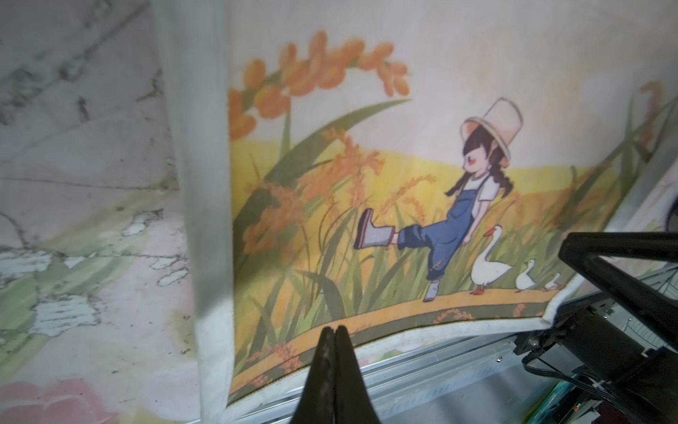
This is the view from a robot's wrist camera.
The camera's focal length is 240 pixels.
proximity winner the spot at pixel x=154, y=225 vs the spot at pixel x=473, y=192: The spot at pixel x=154, y=225.
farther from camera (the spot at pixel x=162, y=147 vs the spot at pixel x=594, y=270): The spot at pixel x=594, y=270.
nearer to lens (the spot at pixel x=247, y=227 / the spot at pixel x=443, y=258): The spot at pixel x=247, y=227.
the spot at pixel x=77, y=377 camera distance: 13 cm.
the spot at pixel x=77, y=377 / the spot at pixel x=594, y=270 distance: 31 cm.
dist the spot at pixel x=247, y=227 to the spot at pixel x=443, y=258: 14 cm.
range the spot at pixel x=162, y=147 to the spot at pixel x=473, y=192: 16 cm.
